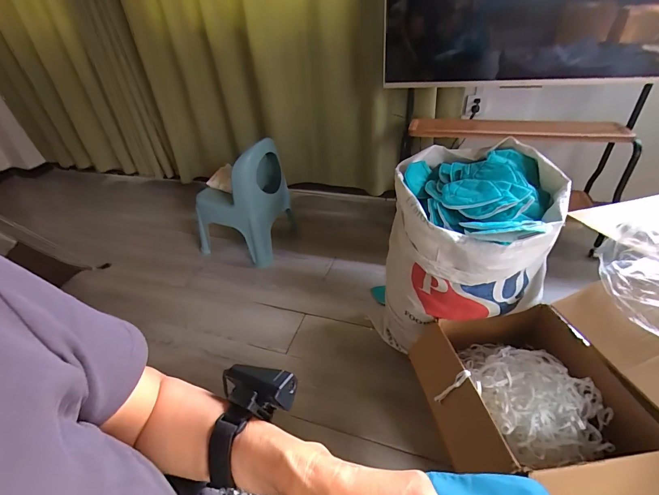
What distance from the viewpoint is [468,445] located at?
2.177 feet

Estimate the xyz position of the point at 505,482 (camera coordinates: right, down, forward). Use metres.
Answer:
(0.239, 0.320, 0.441)

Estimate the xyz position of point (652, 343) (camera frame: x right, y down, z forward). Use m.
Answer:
(0.524, 0.155, 0.526)

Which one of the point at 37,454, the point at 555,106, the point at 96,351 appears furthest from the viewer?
the point at 555,106

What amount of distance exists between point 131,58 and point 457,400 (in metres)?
1.99

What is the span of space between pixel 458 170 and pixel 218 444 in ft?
2.58

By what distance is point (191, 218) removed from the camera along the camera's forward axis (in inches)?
69.39

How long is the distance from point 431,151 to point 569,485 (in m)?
0.76

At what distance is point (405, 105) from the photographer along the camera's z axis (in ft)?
5.53

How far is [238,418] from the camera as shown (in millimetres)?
292

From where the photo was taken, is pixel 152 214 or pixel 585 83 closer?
pixel 585 83

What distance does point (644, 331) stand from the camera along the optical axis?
0.54 meters

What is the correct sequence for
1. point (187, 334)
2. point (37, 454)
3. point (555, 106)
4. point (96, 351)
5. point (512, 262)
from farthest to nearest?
point (555, 106)
point (187, 334)
point (512, 262)
point (96, 351)
point (37, 454)

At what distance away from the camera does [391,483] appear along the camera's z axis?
238 mm

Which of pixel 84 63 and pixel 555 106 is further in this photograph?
pixel 84 63

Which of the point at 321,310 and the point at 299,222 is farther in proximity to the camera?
the point at 299,222

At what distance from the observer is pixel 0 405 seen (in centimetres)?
14.7

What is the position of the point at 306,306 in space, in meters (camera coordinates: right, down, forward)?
(-0.094, 0.235, 1.302)

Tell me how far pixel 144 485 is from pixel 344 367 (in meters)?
0.92

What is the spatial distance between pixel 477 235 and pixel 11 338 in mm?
623

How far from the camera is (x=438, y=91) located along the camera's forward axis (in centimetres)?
141.8

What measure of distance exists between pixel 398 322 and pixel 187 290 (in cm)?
93.3

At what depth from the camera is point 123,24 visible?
148.7cm
